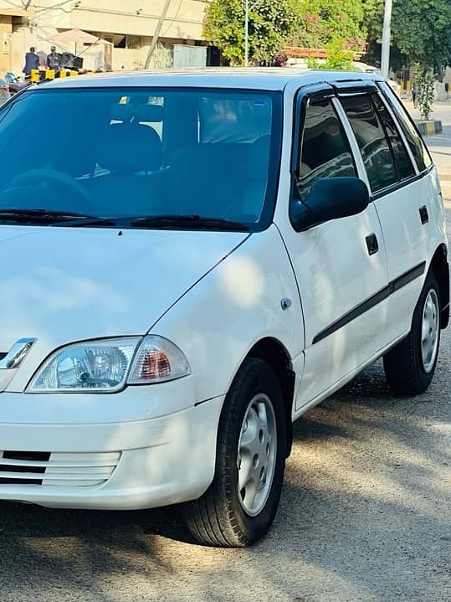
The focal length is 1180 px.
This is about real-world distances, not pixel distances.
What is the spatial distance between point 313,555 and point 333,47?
3057 cm

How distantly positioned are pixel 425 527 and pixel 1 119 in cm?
266

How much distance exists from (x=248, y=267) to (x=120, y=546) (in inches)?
43.4

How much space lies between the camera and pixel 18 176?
503cm

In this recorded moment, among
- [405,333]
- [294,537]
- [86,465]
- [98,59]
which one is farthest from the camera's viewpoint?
[98,59]

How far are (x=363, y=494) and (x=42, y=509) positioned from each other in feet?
4.31

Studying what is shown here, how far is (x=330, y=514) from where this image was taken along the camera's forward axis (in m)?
4.62

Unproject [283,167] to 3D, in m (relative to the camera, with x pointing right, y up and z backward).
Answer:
(0.23, 0.54, -4.75)

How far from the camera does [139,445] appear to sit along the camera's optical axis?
3656 mm

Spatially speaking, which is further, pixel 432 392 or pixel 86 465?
pixel 432 392

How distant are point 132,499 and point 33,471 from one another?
0.32 m

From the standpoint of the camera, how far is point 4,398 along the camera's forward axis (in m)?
3.64

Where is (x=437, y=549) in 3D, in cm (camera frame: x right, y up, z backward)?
(77, -90, -427)

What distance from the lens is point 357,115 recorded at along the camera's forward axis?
572 cm

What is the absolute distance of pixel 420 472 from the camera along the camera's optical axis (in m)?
5.18

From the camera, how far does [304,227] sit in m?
4.66

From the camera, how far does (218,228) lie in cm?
448

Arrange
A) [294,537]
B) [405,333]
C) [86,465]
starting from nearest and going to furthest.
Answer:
[86,465] → [294,537] → [405,333]

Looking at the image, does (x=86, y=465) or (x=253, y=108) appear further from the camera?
(x=253, y=108)

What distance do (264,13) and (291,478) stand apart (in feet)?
169

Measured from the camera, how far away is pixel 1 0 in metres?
45.8

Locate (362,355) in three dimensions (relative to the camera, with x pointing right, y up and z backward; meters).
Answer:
(0.62, -0.25, -5.33)

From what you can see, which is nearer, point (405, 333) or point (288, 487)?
point (288, 487)
